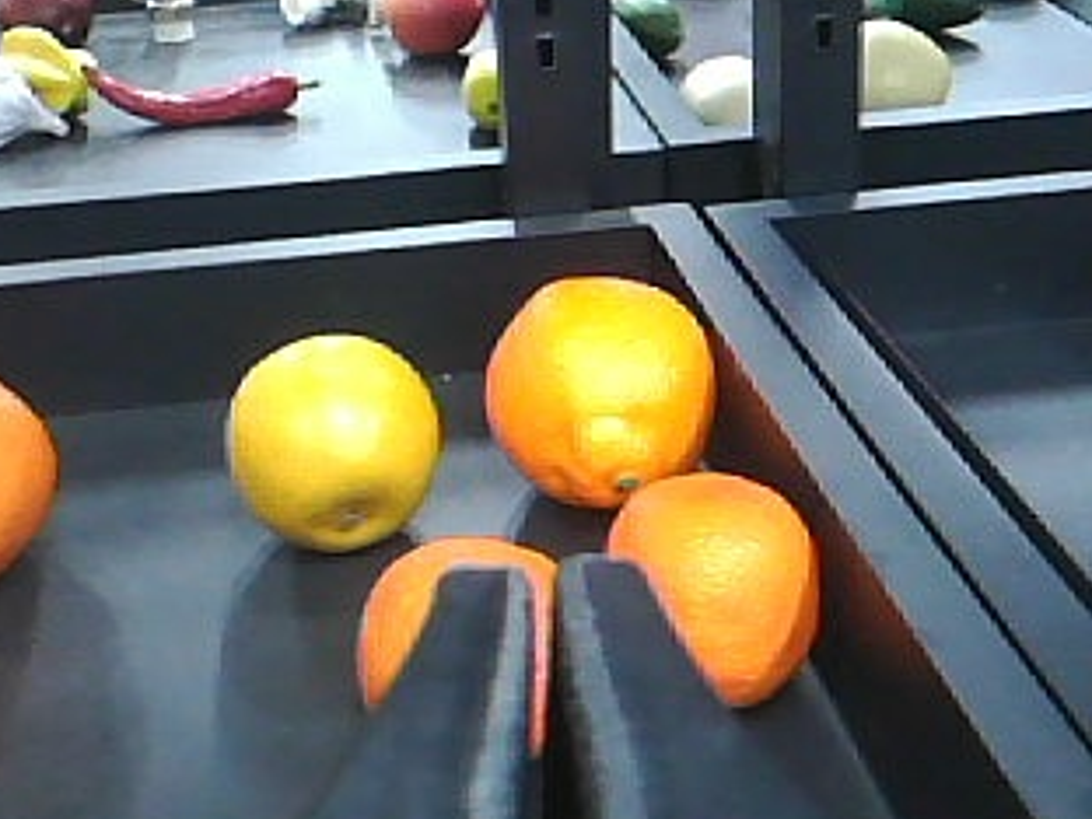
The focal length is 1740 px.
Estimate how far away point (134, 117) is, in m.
1.27
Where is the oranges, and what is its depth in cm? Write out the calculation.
Position in the image: (603, 390)
Endpoints: (484, 393), (715, 393)
Size in pixels = 715 - 484 = 231 px
True size: about 9.3 cm
Distance from the camera = focal length * true size / size in pixels = 1740 * 9.3 / 231 = 70.1 cm
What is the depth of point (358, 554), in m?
0.69
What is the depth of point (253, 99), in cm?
123.6
